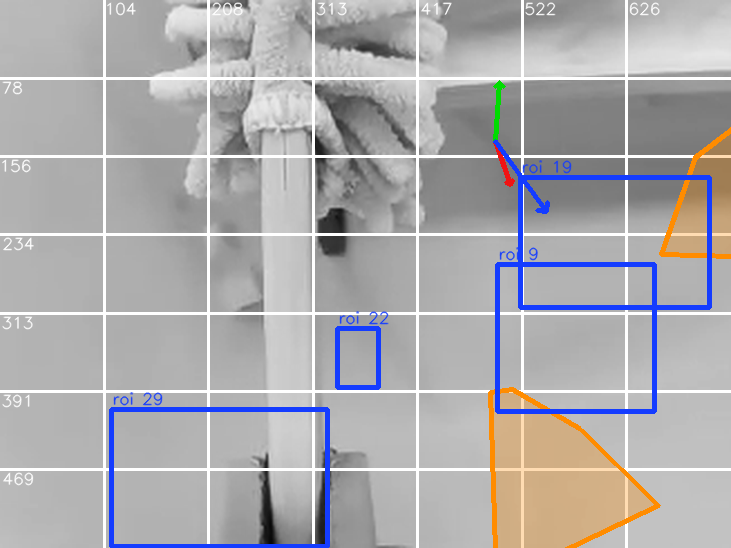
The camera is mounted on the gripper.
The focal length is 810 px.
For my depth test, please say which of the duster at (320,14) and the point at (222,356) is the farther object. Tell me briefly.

I'd go with the point at (222,356).

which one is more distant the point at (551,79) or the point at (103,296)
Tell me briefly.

Probably the point at (103,296).

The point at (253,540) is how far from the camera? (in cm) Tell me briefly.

Maybe 12.5 cm.

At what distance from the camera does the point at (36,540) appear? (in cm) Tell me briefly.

Roughly 37.3 cm from the viewpoint.

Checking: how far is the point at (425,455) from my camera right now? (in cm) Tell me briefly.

Estimated at 37.7 cm.

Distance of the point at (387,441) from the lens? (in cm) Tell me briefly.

It's 38.0 cm away.

